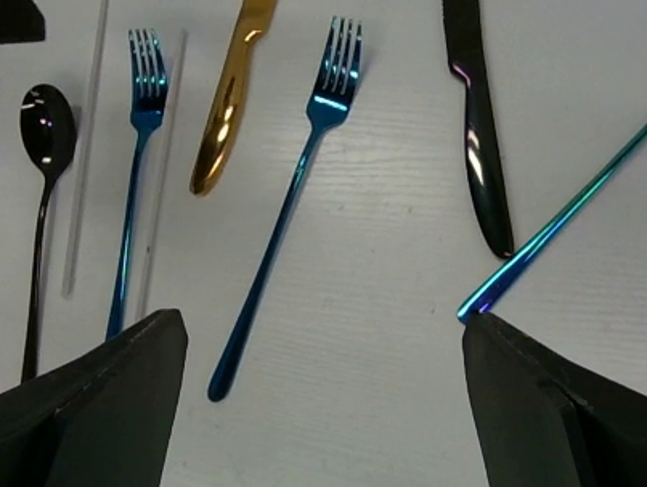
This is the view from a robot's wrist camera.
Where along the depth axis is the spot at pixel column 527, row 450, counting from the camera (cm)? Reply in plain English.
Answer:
The range from the camera to the spot at pixel column 527, row 450 is 10.3 cm.
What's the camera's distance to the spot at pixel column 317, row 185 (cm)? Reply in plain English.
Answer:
Relative to the camera, the spot at pixel column 317, row 185 sits at a depth of 33.9 cm.
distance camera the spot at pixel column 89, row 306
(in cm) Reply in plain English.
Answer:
Measured from the camera, the spot at pixel column 89, row 306 is 36.2 cm away.
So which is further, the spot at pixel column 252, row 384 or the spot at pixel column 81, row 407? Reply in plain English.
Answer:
Between the spot at pixel column 252, row 384 and the spot at pixel column 81, row 407, the object deeper in the scene is the spot at pixel column 252, row 384.
